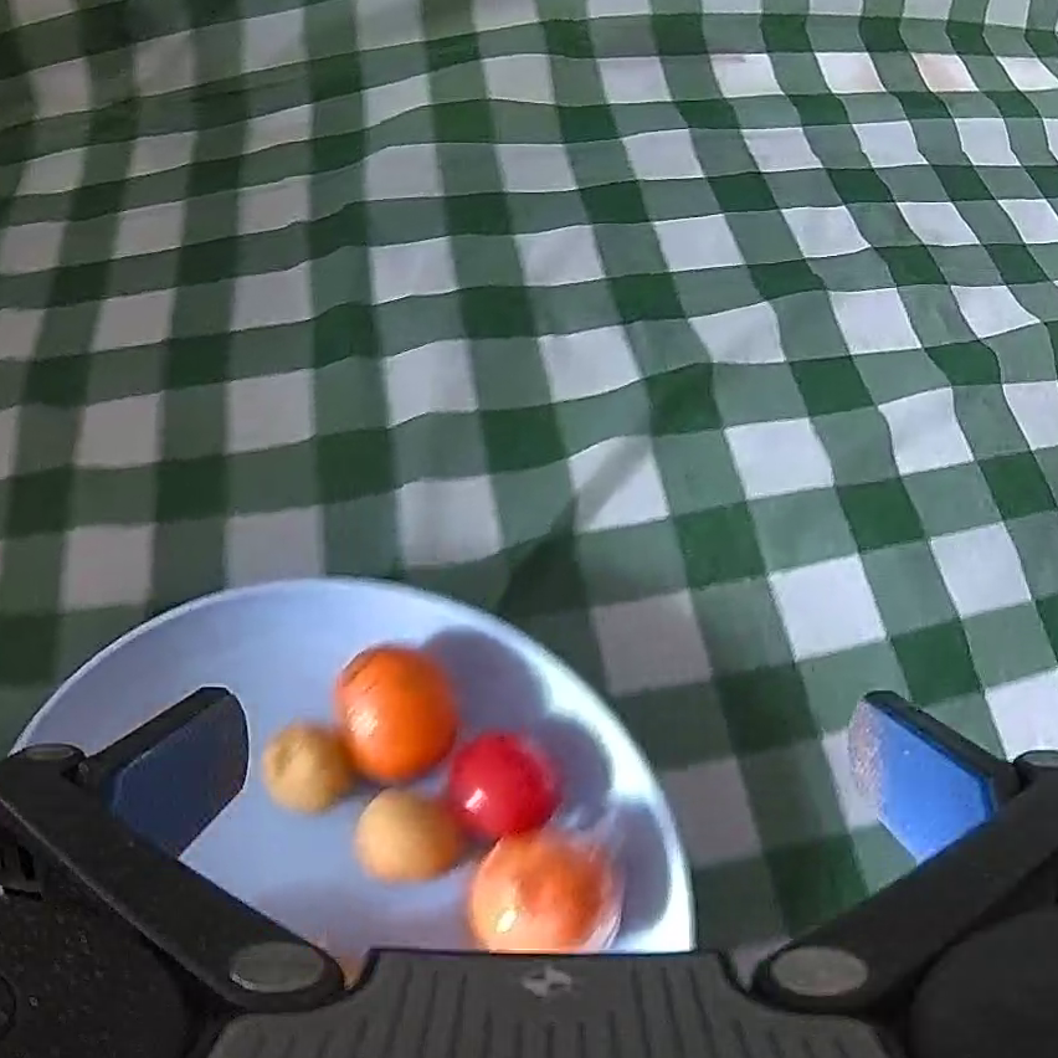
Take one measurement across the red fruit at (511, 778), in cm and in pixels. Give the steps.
Physical size ≈ 2.7 cm
Opposite edges: (457, 816), (544, 756)
Size in pixels = sqrt((544 - 457)^2 + (816 - 756)^2) = 106 px
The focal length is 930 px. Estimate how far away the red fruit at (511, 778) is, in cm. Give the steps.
Depth = focal length * physical size / size in pixels = 930 * 2.7 / 106 = 23.7 cm
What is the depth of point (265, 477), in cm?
30.4
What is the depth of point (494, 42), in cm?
42.2
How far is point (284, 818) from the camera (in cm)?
23.5
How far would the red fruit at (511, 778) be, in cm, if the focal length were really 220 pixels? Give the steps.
Depth = focal length * physical size / size in pixels = 220 * 2.7 / 106 = 5.6 cm
